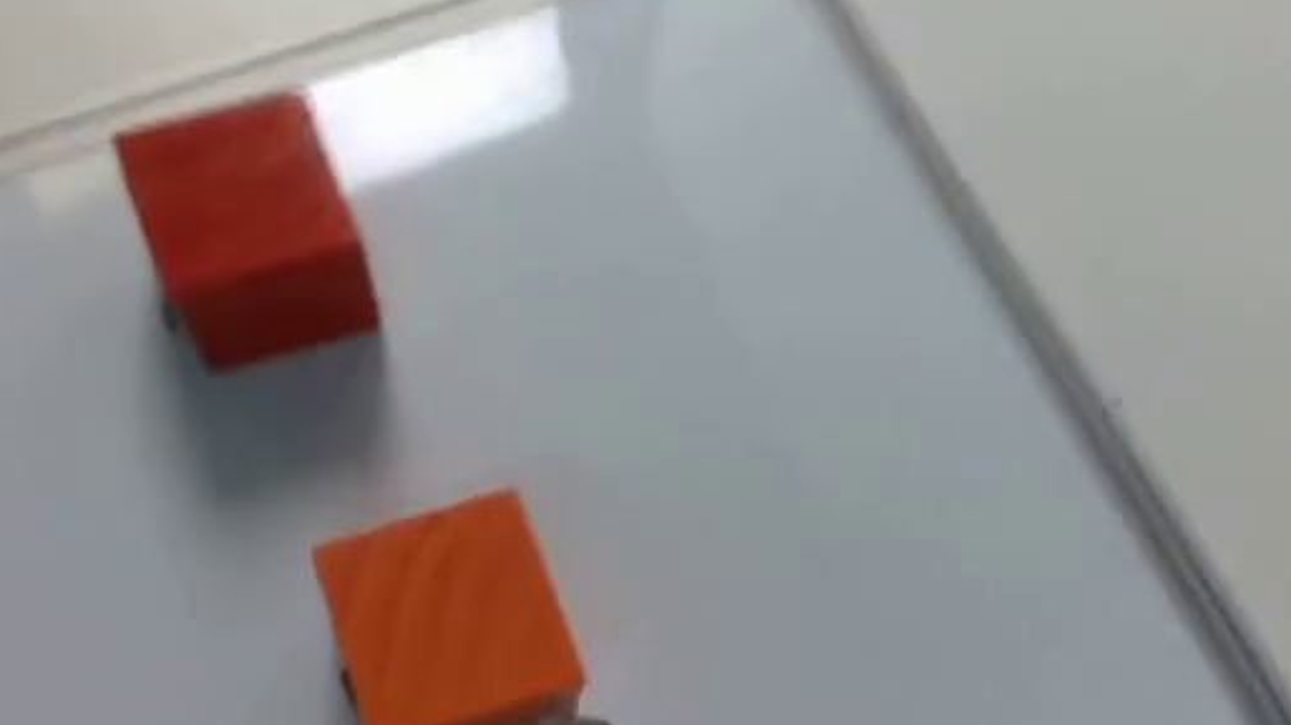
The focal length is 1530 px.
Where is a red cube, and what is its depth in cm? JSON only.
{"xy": [250, 227], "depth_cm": 37.9}
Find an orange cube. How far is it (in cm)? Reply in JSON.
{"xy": [449, 615], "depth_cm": 34.5}
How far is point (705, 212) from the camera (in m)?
0.457
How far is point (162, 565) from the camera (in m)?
0.395
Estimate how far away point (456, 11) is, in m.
0.476
